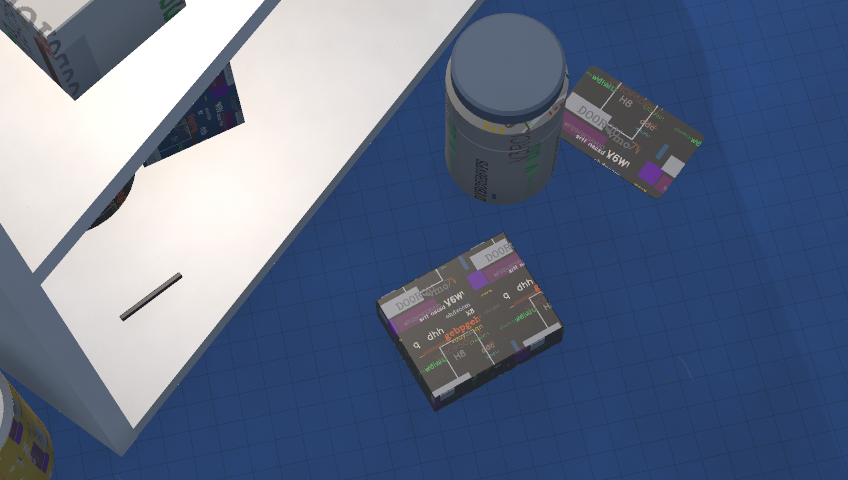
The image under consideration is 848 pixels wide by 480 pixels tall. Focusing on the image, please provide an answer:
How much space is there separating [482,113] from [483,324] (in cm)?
13.1

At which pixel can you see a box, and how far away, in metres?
(469, 321), 0.995 metres

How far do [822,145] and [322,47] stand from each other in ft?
1.047

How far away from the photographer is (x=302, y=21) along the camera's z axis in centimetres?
108.3

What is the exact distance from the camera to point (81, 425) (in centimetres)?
99.3

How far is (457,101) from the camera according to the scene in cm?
95.5

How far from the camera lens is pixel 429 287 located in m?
1.003

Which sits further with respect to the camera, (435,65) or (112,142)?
(435,65)

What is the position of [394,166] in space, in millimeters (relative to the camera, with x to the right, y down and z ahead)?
(-18, -46, 1063)

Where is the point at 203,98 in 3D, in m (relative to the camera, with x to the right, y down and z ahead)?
(-0.130, -0.083, 1.004)

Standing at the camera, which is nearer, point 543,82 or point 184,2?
point 184,2

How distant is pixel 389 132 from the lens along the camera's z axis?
107.1cm

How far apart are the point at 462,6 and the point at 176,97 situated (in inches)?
13.78

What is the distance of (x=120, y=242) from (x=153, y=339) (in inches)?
2.59

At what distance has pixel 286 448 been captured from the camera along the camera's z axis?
99.8cm

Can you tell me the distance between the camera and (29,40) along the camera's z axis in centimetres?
75.1

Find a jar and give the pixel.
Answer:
(504,108)

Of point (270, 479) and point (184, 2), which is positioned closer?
point (184, 2)

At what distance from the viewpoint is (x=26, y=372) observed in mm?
943
